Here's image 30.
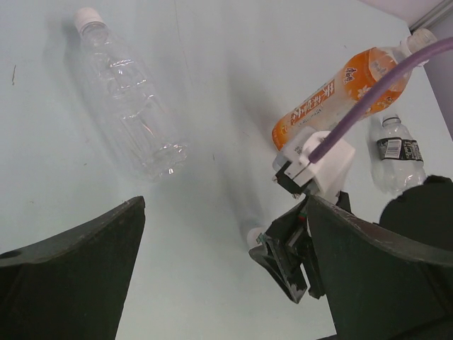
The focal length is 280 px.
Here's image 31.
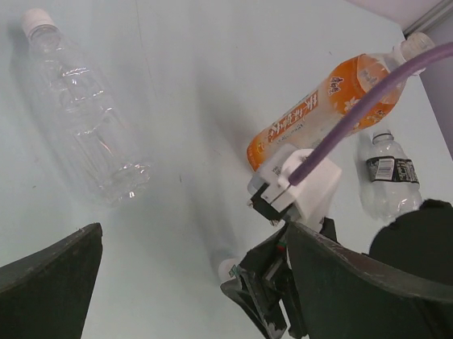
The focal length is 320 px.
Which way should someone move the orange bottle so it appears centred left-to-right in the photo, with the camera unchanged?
left
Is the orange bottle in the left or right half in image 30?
right
